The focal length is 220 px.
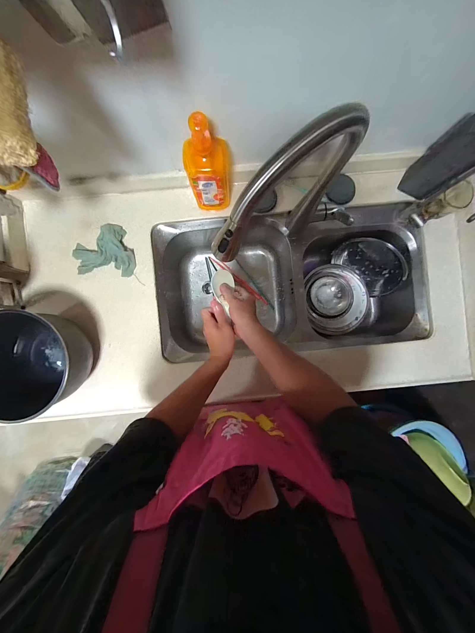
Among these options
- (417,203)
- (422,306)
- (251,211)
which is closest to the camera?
(251,211)

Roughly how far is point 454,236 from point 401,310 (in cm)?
24.1

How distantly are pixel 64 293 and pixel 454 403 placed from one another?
127.6cm

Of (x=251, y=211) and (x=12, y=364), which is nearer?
(x=251, y=211)

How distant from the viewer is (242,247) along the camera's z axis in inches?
33.01

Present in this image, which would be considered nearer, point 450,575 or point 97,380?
point 450,575

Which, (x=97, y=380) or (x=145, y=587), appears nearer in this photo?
(x=145, y=587)

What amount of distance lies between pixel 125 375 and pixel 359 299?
768mm

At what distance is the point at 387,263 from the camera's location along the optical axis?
732 millimetres

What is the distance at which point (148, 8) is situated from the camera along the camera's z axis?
26.3 cm

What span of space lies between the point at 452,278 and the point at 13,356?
120.6 centimetres

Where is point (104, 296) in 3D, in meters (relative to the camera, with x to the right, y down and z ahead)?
(-0.369, -0.055, 0.621)

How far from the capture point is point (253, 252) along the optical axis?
83.2 centimetres

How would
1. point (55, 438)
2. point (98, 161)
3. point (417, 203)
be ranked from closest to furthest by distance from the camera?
point (98, 161) → point (417, 203) → point (55, 438)

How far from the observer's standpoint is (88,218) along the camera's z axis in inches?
24.51

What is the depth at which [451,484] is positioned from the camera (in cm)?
62.6

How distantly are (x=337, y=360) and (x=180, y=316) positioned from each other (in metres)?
0.53

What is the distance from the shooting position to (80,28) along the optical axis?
0.900 ft

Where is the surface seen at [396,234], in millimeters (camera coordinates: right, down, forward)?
(468, -243, 662)

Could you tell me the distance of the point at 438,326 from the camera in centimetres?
63.7

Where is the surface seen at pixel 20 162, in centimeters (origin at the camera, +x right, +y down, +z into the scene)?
(-23.8, -16.9, 24.6)

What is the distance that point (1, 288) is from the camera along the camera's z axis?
0.56m

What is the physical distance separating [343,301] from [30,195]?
94.8 centimetres
